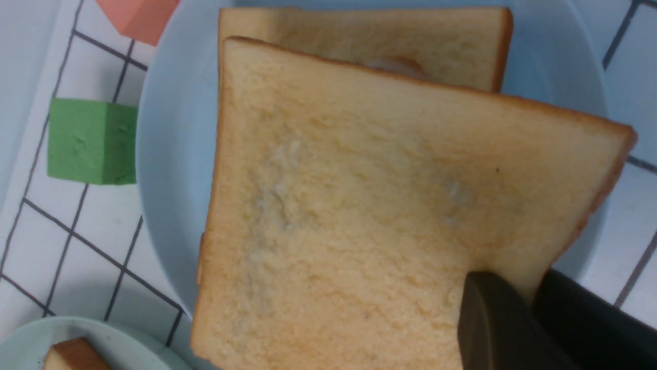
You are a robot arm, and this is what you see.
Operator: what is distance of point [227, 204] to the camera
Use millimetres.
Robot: I'd say 130 mm.
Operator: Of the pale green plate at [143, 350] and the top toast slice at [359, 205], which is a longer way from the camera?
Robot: I think the pale green plate.
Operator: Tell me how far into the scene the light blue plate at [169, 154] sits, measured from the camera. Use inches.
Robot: 8.7 in from the camera.
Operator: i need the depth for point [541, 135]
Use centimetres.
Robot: I'd estimate 9.9 cm.
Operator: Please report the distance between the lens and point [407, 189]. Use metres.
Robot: Roughly 0.111 m.
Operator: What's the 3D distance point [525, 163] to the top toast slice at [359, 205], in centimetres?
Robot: ~3.9 cm
